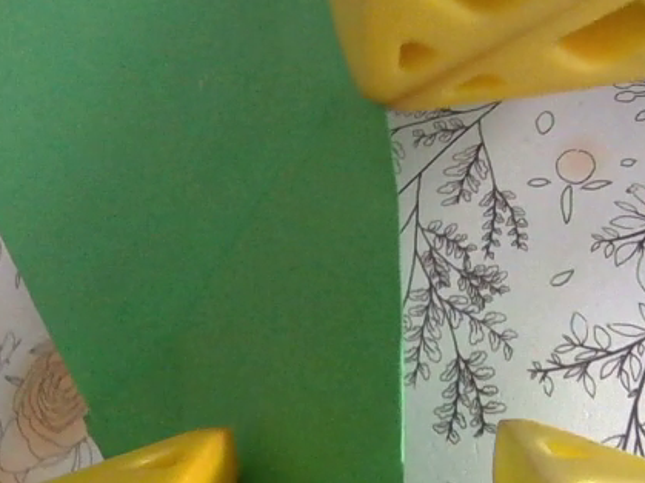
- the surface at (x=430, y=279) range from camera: 14.0 centimetres
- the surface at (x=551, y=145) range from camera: 14.2 centimetres
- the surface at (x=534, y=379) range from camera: 12.6 centimetres
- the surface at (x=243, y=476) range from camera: 11.4 centimetres
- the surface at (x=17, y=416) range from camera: 15.6 centimetres
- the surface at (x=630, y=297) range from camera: 12.6 centimetres
